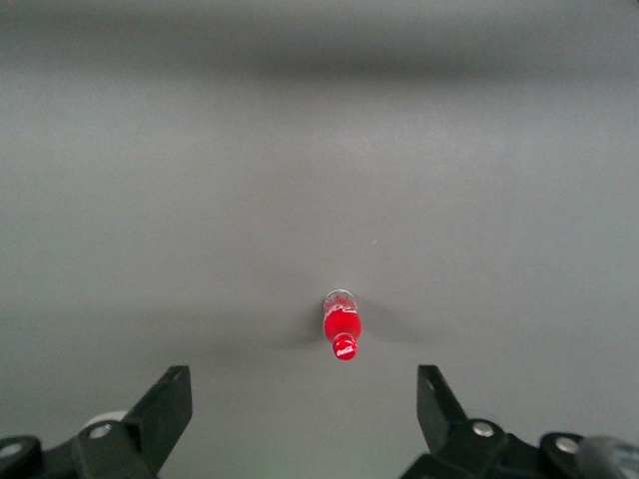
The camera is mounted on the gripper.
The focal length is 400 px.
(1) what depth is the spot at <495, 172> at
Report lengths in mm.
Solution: 613 mm
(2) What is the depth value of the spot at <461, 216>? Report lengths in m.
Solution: 0.622 m
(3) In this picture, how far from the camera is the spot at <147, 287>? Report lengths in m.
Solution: 0.639 m
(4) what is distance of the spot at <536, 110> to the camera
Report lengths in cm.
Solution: 59.9 cm
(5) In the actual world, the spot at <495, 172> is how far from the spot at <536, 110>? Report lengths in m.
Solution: 0.107 m
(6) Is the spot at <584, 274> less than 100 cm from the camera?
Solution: yes
